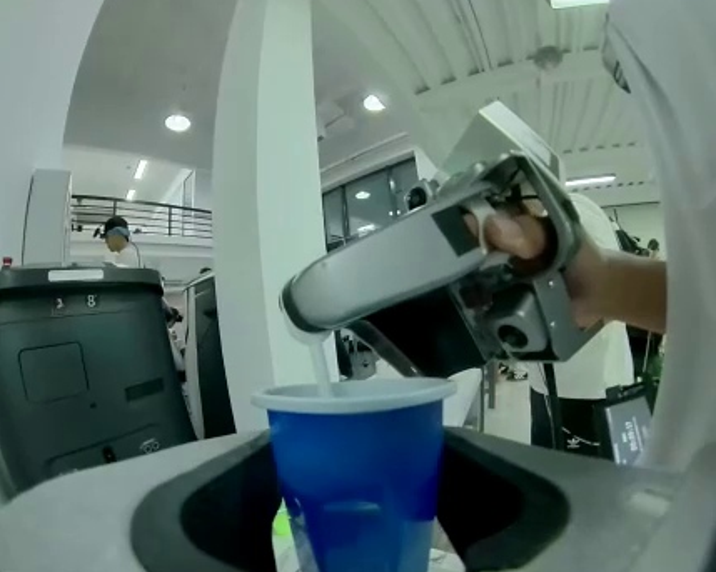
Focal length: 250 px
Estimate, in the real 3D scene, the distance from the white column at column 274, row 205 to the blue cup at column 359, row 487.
Around 56.2 cm.
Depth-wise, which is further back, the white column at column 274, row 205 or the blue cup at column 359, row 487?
The white column.
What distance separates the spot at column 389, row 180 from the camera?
Around 457.0 cm.
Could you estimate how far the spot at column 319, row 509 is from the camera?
Around 5.7 cm.
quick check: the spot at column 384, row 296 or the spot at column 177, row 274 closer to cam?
The spot at column 384, row 296.
